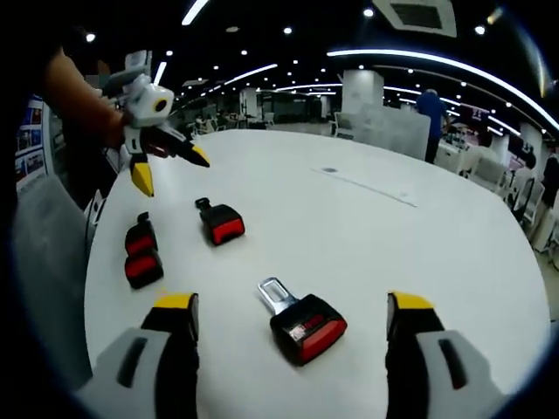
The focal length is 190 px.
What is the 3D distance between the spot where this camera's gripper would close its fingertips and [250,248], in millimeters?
116

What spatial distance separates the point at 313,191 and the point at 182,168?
1.577 ft

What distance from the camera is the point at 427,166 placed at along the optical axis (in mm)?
642

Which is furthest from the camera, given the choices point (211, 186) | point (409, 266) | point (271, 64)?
point (271, 64)

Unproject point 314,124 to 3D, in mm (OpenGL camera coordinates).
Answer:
(999, 3039, -5678)

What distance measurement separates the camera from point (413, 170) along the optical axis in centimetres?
54.9

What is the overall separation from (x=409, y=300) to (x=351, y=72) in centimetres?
628.0

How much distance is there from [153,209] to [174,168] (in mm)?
319

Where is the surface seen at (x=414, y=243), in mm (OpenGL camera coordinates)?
(192, -45, -223)

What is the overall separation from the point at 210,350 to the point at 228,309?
0.047 meters

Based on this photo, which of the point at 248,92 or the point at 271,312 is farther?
the point at 248,92

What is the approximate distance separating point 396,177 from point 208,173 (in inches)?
21.92

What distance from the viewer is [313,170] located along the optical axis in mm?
487

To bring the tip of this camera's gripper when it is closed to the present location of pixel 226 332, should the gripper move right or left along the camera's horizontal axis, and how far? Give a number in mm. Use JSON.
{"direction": "left", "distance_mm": 56}

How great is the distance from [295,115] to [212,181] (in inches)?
248.22

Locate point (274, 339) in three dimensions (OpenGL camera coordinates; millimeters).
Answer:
(-9, -106, -129)

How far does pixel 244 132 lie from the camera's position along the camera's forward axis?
1380mm

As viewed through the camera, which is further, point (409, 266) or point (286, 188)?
point (286, 188)

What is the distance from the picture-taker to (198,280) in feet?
0.592

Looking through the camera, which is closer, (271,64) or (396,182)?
(396,182)

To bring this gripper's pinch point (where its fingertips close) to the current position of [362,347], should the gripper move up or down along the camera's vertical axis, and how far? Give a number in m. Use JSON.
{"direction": "down", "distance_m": 0.052}

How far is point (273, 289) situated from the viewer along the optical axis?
170 millimetres

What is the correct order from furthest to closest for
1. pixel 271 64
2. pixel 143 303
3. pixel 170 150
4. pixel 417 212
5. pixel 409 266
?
pixel 271 64
pixel 417 212
pixel 170 150
pixel 409 266
pixel 143 303

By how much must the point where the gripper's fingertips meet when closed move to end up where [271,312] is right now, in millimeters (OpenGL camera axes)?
(-17, -30, -27)

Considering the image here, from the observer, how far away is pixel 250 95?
17.925 ft

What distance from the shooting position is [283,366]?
108 mm

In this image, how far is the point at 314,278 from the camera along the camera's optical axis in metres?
0.187
